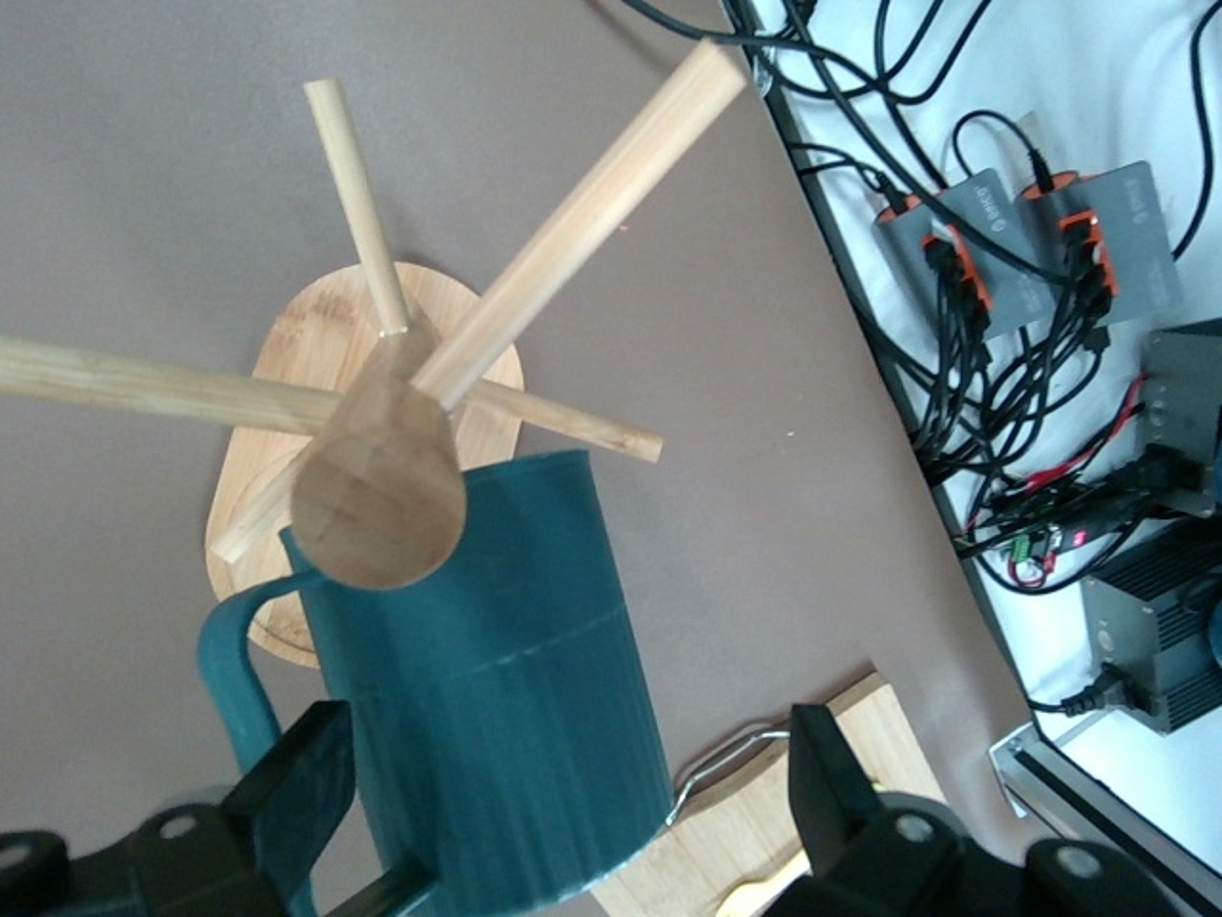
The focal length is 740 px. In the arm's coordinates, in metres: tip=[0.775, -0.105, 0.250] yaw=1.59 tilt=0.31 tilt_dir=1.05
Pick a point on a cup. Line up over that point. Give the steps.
Cup: at (501, 669)
Where the gripper would land: (570, 746)
Error right in the picture ≈ -0.015 m
Error up in the picture ≈ 0.025 m
Picture right, in the arm's axes = (cos(yaw), sin(yaw)) = (cos(1.59), sin(1.59)) = (-0.019, 1.000)
Picture up, in the arm's axes = (-sin(yaw), cos(yaw)) = (-1.000, -0.019)
Move = error right · picture right + error up · picture up = -0.015 · (-0.019, 1.000) + 0.025 · (-1.000, -0.019) = (-0.025, -0.015) m
Target = tip + move = (0.775, -0.105) + (-0.025, -0.015) = (0.750, -0.120) m
Distance to move = √((-0.025)² + (-0.015)²) = 0.029 m
Lined up before moving (within 0.02 m)? 0.029 ≥ 0.02, so no
